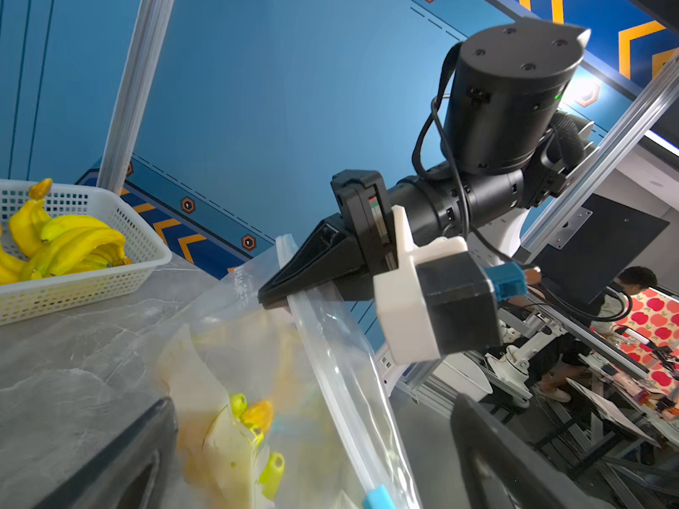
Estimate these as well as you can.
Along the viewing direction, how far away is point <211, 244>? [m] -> Roughly 0.799 meters.
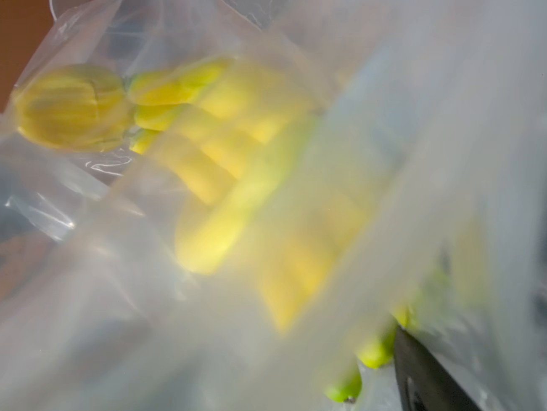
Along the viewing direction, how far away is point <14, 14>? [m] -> Roughly 0.582 meters.
